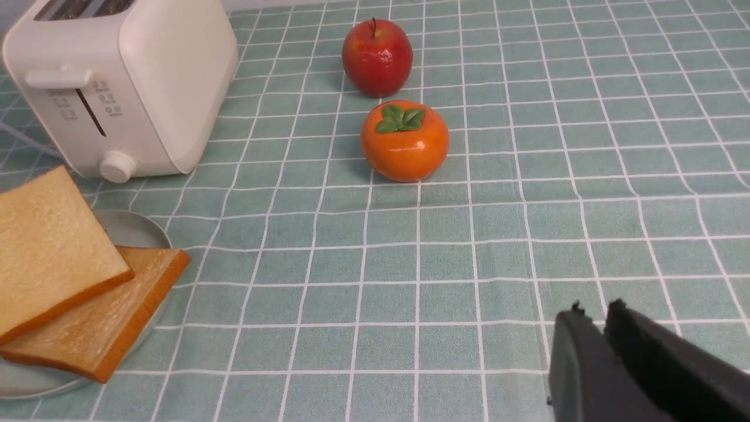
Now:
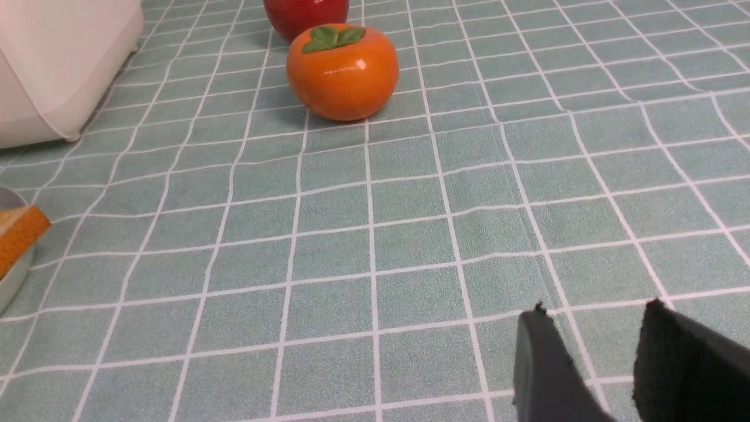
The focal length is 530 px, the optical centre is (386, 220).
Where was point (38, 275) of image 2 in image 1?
[178, 293]
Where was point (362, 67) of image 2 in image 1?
[421, 147]
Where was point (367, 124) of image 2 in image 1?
[419, 184]
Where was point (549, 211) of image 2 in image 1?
[551, 287]
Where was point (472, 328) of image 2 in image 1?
[483, 377]
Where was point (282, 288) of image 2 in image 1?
[352, 327]
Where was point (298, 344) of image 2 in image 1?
[363, 373]
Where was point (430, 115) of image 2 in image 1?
[470, 182]
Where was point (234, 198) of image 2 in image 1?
[317, 243]
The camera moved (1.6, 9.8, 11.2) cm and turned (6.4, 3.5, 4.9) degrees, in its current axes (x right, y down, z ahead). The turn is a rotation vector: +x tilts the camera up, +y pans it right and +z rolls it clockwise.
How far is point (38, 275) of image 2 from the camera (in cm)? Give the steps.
Same point in image 1: (178, 293)
Lens distortion: small
Corrected for the turn = (178, 293) rotated by (-6.4, -3.5, -4.9) degrees = (144, 377)
Parallax in x = 144 − 38 = 106 px
Pixels from centre = 144 − 386 = -242 px
Depth = (focal length × move right − pixels from centre × move ahead) / parallax = (530 × 1.6 − (-242) × 11.2) / 106 = (848 − (-2710.4)) / 106 = 3558.4 / 106 = 33.6 cm
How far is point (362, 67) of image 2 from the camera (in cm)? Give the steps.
Same point in image 1: (421, 147)
Lens distortion: small
Corrected for the turn = (421, 147) rotated by (-6.4, -3.5, -4.9) degrees = (385, 205)
Parallax in y = 205 − 67 = 138 px
Pixels from centre = 205 − 220 = -15 px
Depth = (focal length × move down − pixels from centre × move ahead) / parallax = (530 × 9.8 − (-15) × 11.2) / 138 = (5194 − (-168)) / 138 = 5362 / 138 = 38.9 cm
